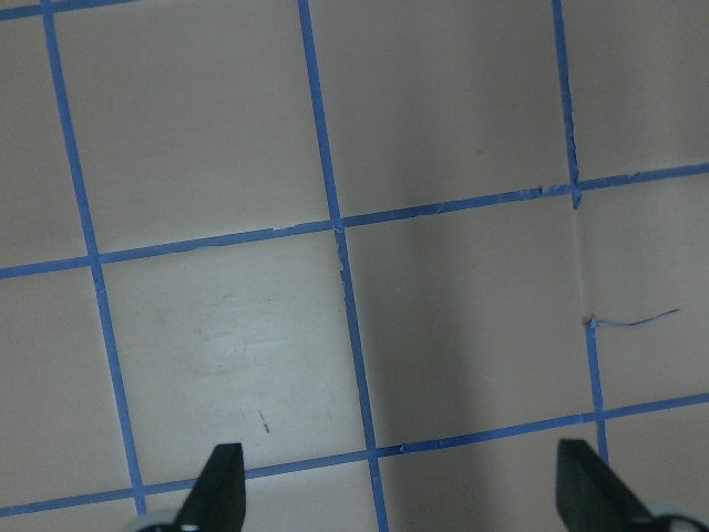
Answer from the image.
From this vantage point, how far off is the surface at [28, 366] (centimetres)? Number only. 51
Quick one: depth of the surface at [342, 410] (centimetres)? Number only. 53
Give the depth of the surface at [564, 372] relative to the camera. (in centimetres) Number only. 53
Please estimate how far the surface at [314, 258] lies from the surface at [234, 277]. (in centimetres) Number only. 8
